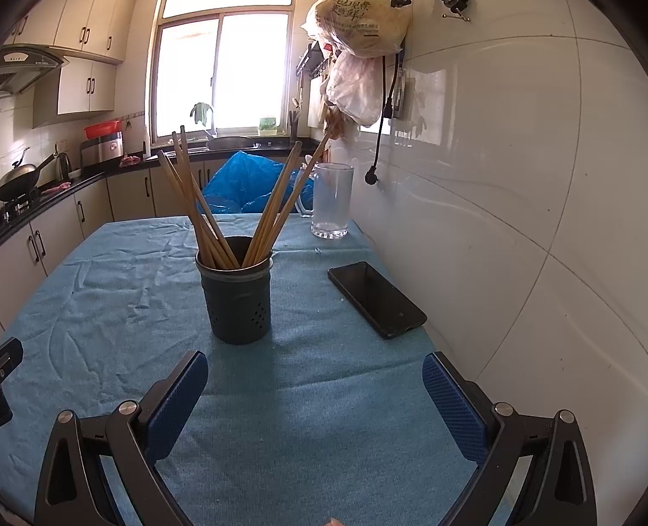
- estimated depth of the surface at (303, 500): 13.7 centimeters
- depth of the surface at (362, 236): 57.1 centimeters
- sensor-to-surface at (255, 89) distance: 169.6 centimeters
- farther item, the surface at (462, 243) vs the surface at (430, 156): The surface at (430, 156)
